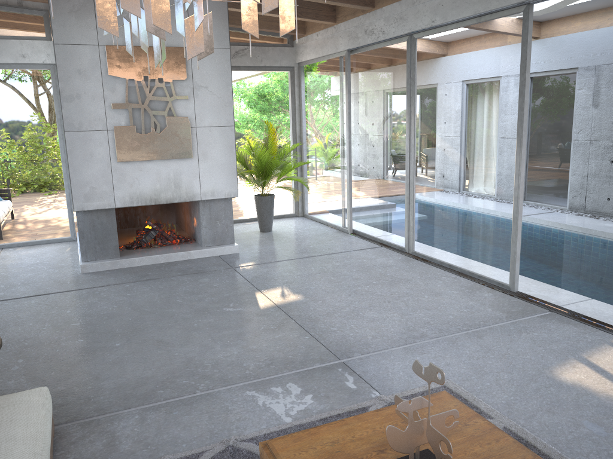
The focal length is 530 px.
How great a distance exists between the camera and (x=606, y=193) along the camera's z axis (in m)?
8.81

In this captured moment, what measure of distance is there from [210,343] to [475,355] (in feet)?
6.82

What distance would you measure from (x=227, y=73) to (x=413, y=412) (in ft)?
18.3

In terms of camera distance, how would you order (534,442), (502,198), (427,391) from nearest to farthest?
1. (534,442)
2. (427,391)
3. (502,198)

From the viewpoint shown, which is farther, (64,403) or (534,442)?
(64,403)

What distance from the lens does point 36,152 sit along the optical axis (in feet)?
26.2

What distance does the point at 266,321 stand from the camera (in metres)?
4.76

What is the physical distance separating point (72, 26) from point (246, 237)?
371 centimetres

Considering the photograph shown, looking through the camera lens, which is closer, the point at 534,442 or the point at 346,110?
the point at 534,442

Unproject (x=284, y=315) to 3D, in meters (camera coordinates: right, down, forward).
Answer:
(-0.20, 0.79, 4.91)

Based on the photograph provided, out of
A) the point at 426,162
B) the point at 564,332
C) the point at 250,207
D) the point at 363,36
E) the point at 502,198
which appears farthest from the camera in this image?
the point at 250,207

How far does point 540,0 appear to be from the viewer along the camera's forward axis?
468 cm

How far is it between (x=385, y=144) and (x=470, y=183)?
1.76 meters

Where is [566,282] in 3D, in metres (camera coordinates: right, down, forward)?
(2.83, 0.58, 5.78)

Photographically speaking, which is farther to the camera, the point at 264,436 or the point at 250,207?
the point at 250,207

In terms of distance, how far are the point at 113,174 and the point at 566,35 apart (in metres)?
7.84

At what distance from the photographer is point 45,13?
302 inches

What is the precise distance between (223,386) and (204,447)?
2.35ft

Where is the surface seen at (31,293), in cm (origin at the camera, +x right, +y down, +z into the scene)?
(-300, 70, 579)

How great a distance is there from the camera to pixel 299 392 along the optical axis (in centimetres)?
351

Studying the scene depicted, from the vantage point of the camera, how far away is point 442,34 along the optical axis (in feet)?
19.4

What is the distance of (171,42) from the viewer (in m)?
6.45

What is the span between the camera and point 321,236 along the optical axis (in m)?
8.10
